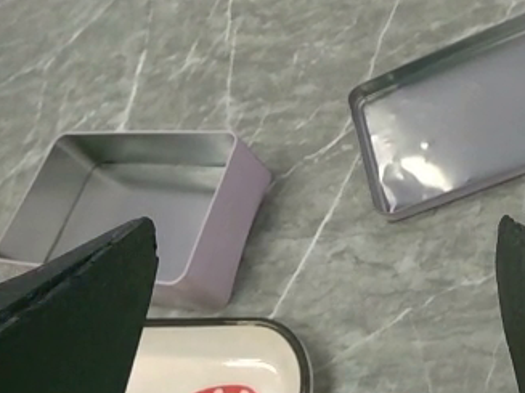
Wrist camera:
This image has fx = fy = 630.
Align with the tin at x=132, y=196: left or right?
For the tin at x=132, y=196, it's left.
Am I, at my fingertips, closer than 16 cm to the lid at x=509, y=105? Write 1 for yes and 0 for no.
0
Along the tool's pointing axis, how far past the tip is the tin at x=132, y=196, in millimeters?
The tin at x=132, y=196: 224 mm.
